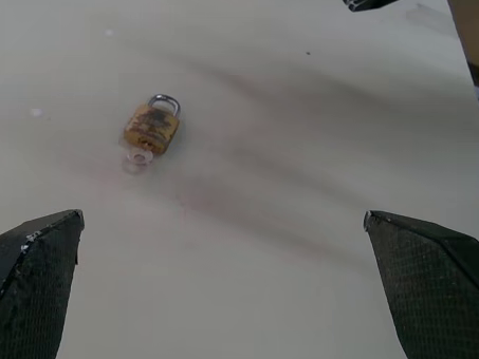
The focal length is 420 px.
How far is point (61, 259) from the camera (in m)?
0.086
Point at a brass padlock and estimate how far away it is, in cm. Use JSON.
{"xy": [151, 127], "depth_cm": 20.8}
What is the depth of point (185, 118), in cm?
22.6
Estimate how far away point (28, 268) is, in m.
0.070
